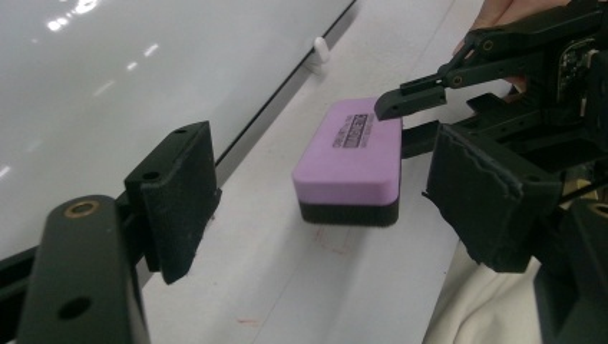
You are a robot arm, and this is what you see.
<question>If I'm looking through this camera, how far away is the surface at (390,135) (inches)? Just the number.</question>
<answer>7.0</answer>
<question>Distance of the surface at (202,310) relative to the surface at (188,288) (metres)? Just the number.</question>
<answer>0.017</answer>
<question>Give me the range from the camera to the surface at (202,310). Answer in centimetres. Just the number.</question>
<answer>20.2</answer>
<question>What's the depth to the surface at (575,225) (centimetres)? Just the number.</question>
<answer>6.4</answer>
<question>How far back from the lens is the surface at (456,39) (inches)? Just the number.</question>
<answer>14.2</answer>
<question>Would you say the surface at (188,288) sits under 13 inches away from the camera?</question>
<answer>Yes.</answer>
